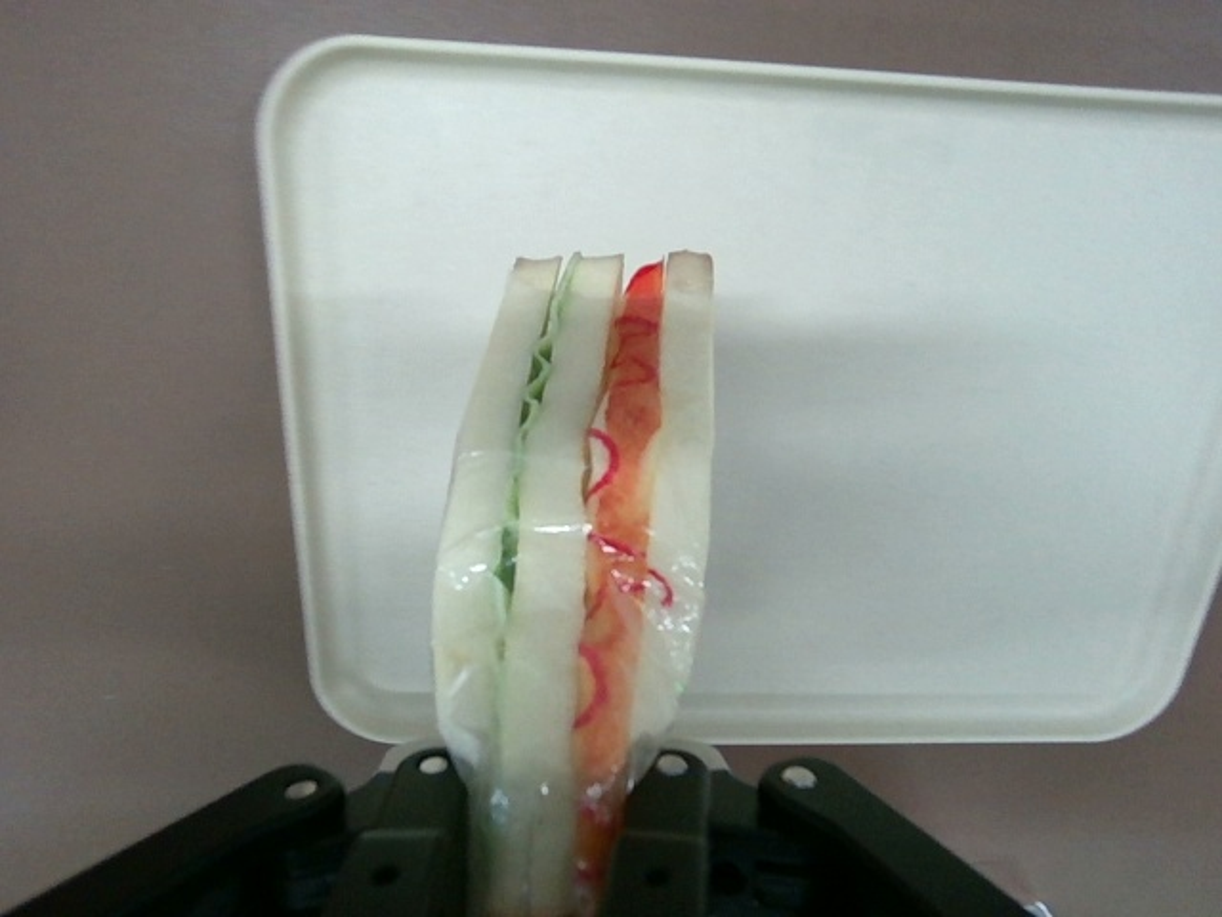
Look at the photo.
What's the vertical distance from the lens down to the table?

27.5 cm

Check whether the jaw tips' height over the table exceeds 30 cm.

no

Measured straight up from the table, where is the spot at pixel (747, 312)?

0.0 cm

